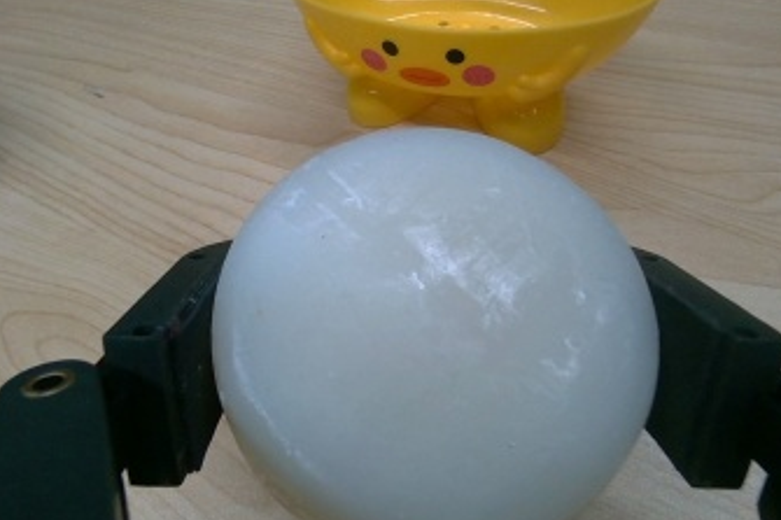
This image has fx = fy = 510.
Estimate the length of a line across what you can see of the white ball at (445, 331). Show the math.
True size ≈ 6.5 cm
Opposite edges: (213, 331), (656, 331)
Size in pixels = 656 - 213 = 443 px
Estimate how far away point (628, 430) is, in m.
0.069
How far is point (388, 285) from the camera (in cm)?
7.0
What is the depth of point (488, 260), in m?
0.072
